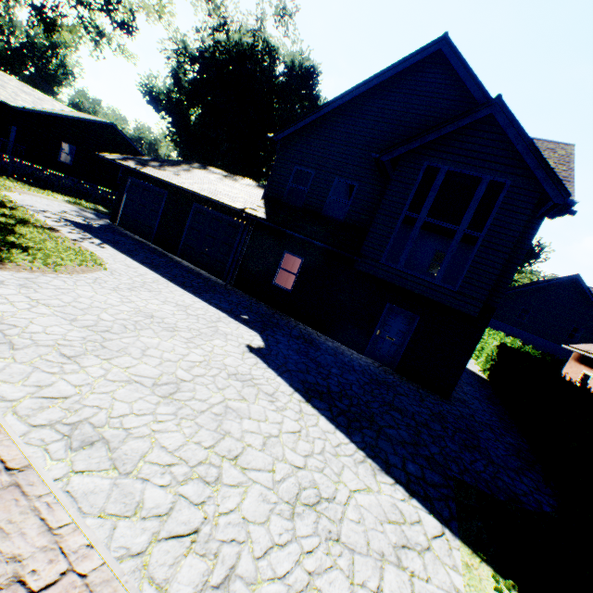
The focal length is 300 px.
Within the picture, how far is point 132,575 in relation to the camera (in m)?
2.46

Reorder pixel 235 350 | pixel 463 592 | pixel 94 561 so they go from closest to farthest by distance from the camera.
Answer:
pixel 94 561 < pixel 463 592 < pixel 235 350

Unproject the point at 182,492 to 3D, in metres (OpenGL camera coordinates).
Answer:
(-1.28, -2.20, -3.33)

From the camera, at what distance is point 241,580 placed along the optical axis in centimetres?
274

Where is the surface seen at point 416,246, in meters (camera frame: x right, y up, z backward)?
(8.11, 3.41, -20.03)

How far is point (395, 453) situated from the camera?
5777 mm

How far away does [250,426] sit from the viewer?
4.87 metres

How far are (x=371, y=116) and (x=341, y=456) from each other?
11.8 m

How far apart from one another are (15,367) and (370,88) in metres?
13.1

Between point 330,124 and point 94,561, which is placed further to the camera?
point 330,124

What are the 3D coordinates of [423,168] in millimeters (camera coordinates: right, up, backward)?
(4122, 4152, -9594)

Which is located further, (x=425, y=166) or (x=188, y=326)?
(x=425, y=166)

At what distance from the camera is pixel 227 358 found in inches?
271

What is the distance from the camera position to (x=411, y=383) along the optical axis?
10.6 m

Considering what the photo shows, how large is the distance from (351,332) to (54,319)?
916 cm

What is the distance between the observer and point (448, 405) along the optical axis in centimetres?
979

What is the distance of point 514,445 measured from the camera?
8648 millimetres

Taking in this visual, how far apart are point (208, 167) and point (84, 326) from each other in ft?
59.8

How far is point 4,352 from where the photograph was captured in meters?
4.32

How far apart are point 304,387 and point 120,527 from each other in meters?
4.58

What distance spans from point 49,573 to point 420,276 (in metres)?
9.81

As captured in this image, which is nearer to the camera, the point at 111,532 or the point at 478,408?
the point at 111,532

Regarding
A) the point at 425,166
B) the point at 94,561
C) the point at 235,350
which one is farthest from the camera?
the point at 425,166
